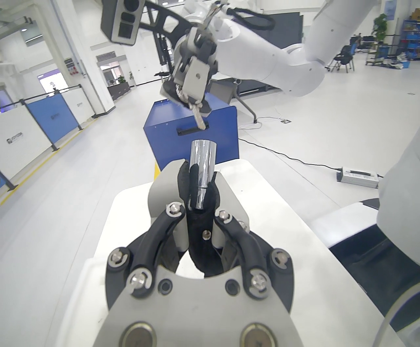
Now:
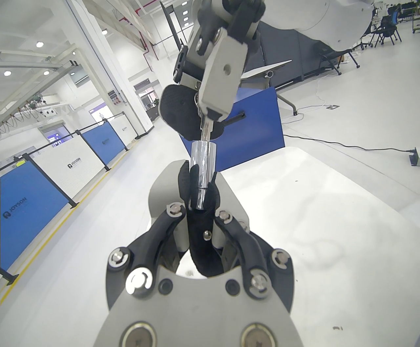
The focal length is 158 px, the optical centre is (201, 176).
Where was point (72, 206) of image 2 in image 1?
[9, 188]
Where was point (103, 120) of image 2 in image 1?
[54, 91]
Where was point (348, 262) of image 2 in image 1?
hidden
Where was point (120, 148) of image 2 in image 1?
[72, 126]
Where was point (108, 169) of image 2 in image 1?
[56, 148]
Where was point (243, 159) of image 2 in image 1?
hidden
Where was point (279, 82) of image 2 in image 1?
[245, 88]
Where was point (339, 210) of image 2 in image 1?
[266, 218]
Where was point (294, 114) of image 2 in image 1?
[254, 122]
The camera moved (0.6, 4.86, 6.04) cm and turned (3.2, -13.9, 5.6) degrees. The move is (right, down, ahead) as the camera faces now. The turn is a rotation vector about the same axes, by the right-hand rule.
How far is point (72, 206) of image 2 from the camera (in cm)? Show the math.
Match in image 1: (9, 188)
Lens distortion: too large to triangulate
Depth by eye ≈ 298.7 cm
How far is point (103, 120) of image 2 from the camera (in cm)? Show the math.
Match in image 1: (54, 91)
Lens distortion: too large to triangulate
Depth by eye ≈ 455.2 cm
